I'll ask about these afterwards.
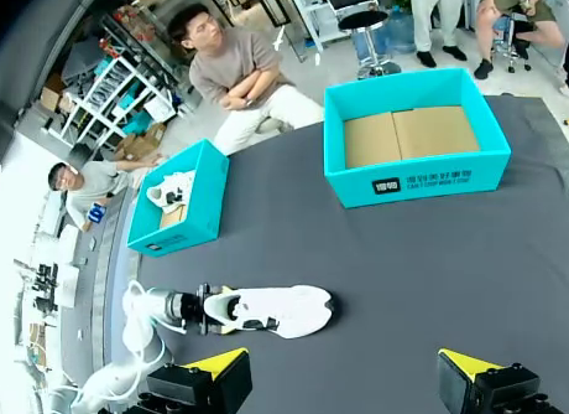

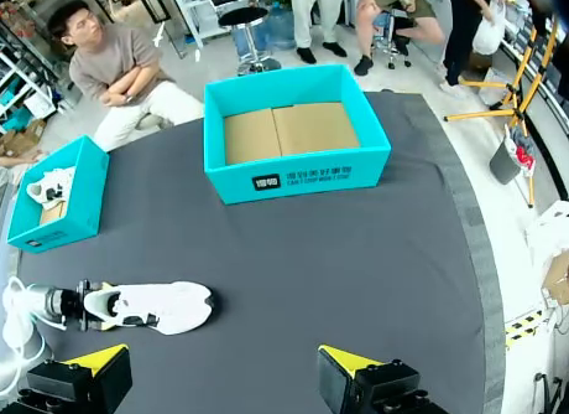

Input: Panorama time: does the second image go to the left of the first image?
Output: No.
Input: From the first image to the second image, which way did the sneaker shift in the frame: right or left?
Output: Left.
